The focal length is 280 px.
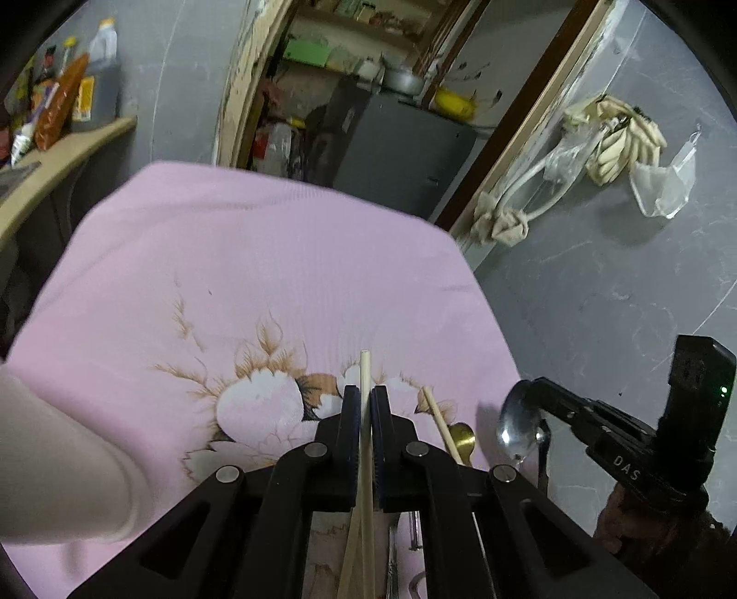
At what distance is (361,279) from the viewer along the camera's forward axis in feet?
0.843

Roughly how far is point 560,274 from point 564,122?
1.384 ft

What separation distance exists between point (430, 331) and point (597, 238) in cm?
61.4

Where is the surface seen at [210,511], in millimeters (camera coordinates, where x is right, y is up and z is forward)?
(-38, -46, 50)

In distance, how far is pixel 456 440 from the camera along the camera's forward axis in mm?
188

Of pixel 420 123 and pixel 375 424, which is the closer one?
pixel 375 424

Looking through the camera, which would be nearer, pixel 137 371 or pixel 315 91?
pixel 137 371

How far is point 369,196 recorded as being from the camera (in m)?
1.045

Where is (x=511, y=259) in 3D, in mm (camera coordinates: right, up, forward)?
(453, 192, 778)

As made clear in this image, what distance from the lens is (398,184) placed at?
1022 millimetres

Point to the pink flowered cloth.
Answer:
(258,257)

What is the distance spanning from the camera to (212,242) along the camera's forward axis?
20.3 cm

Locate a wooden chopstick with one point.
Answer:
(365,373)

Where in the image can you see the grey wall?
(621, 276)

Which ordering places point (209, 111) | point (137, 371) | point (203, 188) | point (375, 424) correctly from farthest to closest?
point (209, 111) > point (203, 188) > point (137, 371) > point (375, 424)

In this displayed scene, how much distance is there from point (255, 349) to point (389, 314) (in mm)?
121

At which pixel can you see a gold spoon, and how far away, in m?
[462,437], 0.189 m

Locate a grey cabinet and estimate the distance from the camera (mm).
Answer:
[400,152], 903 mm

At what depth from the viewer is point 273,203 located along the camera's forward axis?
0.886 ft

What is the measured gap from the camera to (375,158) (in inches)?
35.43

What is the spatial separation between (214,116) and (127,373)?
0.552m

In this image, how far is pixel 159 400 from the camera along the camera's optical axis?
12.6 cm
